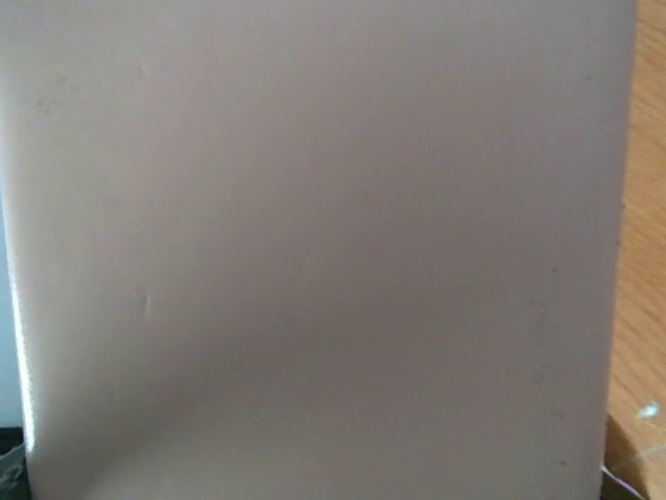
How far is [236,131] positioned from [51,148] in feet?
0.066

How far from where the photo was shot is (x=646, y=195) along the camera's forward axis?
0.216 metres

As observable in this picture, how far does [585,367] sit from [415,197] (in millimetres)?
27

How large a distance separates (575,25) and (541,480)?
0.049m

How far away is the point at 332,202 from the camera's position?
65mm

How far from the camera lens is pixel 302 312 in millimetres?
67

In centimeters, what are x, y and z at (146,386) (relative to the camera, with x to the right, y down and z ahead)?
(-2.1, 1.5, 6.8)

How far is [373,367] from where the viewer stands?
68 mm

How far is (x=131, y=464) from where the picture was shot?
0.069 metres

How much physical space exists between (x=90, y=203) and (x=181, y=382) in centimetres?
2.2

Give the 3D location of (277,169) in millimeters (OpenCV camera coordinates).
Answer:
(-6, -8, 64)

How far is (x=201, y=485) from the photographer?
0.227ft

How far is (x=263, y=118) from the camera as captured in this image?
0.209 ft

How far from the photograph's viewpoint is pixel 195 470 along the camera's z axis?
2.71 inches

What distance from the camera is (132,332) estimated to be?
67 mm

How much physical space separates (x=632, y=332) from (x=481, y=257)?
0.172m

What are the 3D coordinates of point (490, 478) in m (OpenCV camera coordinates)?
(0.018, 0.026, 0.070)

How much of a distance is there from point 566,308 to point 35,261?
0.191 feet
